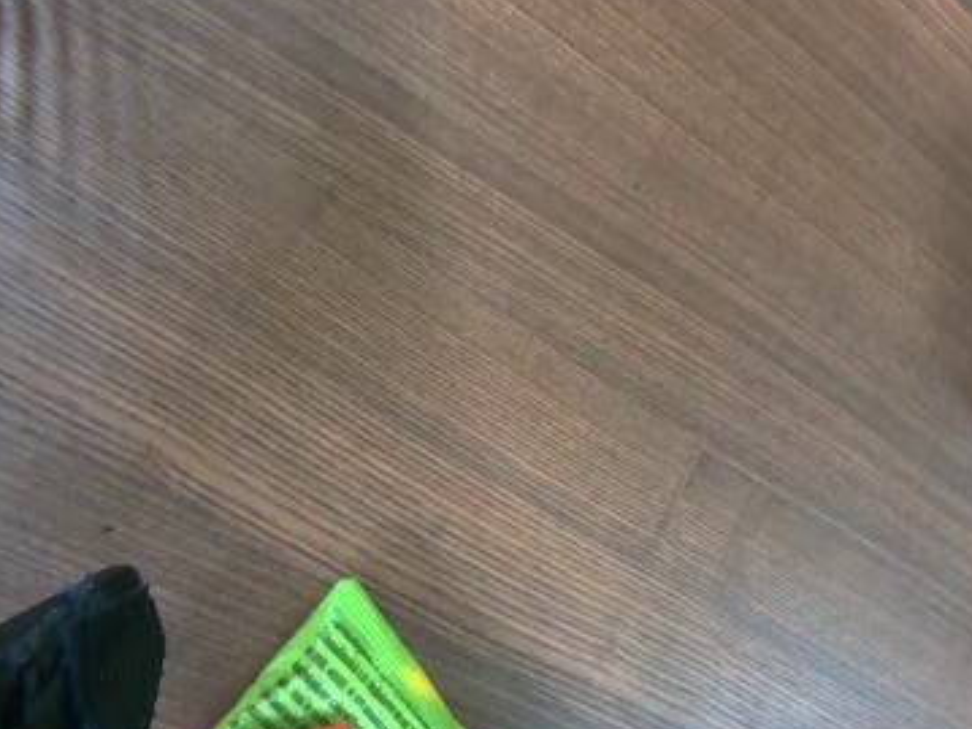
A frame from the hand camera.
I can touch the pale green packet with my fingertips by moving 68mm to the left, 118mm down and 94mm forward.
